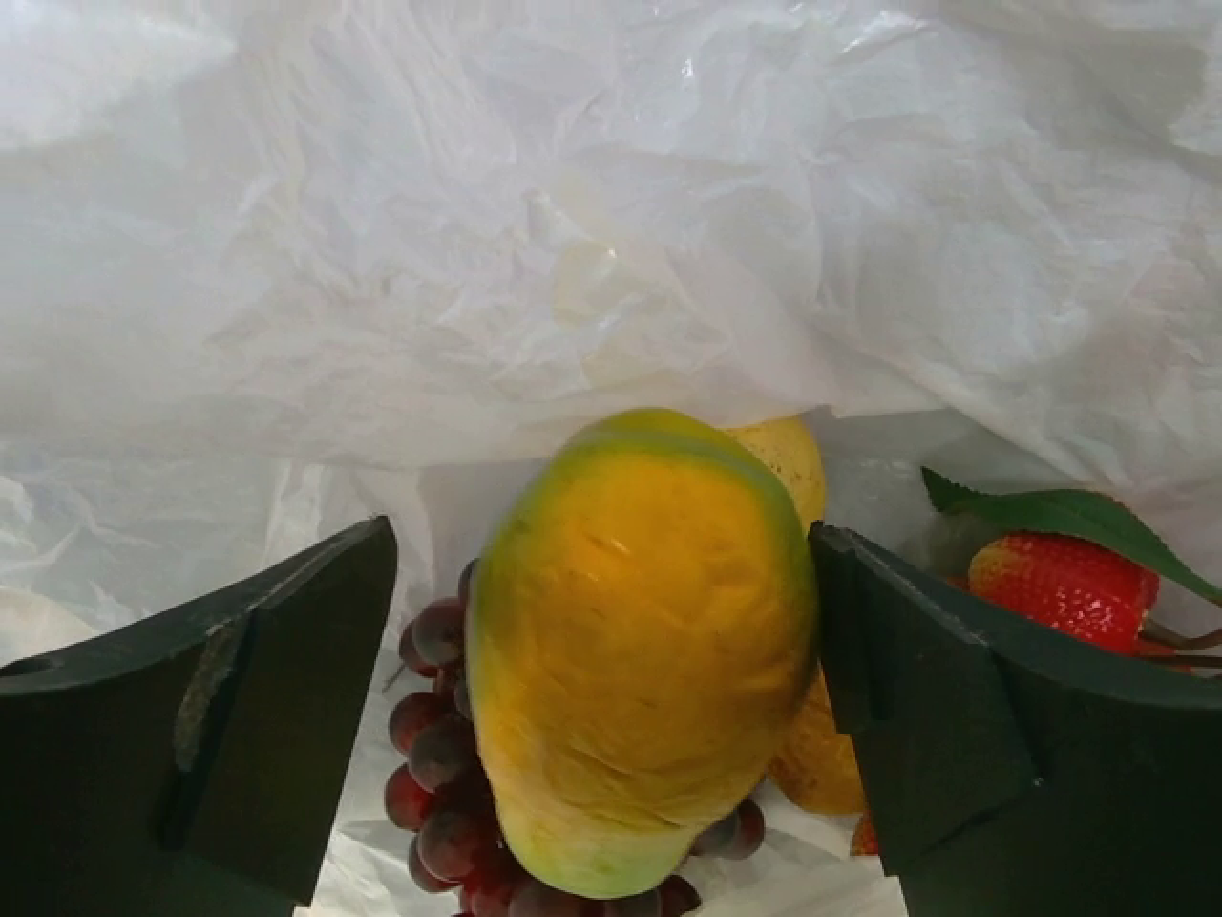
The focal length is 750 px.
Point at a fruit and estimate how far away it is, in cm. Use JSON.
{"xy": [642, 612], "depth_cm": 11.8}
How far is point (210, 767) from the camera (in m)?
0.084
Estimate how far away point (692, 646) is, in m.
0.119
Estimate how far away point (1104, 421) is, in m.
0.177
